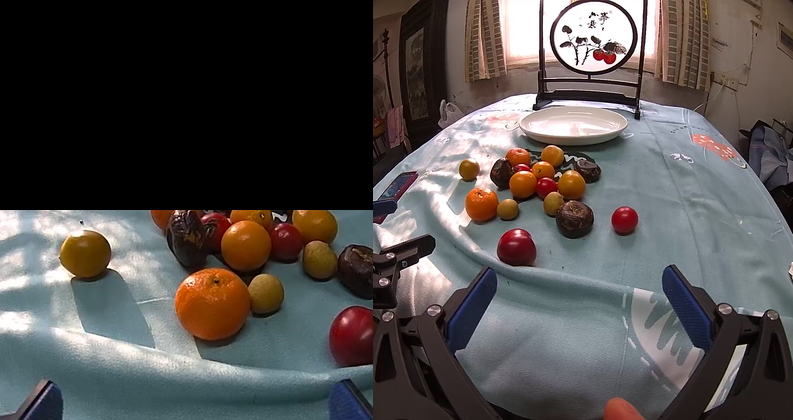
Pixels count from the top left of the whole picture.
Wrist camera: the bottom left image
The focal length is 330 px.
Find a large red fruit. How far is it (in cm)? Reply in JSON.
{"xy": [359, 336], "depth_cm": 16.7}
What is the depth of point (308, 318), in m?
0.21
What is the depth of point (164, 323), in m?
0.22
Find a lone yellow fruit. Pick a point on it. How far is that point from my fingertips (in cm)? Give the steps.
Where the fingertips would meet: at (193, 374), depth: about 13.1 cm
Lone yellow fruit: at (85, 254), depth: about 24.0 cm
Forward = object depth - fingertip depth = 24.0 - 13.1 = 10.9 cm
Right of the fingertips: about -8.3 cm
Down from the fingertips: about -6.0 cm
Distance = sqrt(forward^2 + right^2 + down^2) = sqrt(10.9^2 + (-8.3)^2 + (-6.0)^2) = 15.0 cm
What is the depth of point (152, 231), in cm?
29.7
